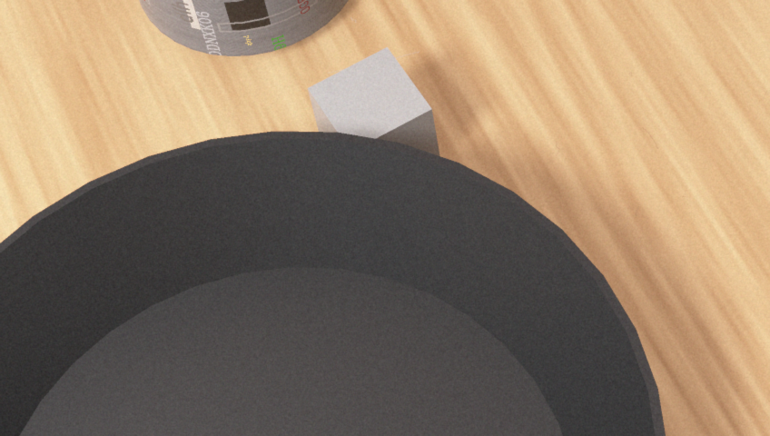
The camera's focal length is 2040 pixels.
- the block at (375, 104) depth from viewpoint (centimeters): 68.1
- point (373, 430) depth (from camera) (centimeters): 64.7
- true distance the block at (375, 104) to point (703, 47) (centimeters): 12.2
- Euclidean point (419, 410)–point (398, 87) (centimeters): 11.0
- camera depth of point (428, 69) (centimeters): 72.5
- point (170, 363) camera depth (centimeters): 66.8
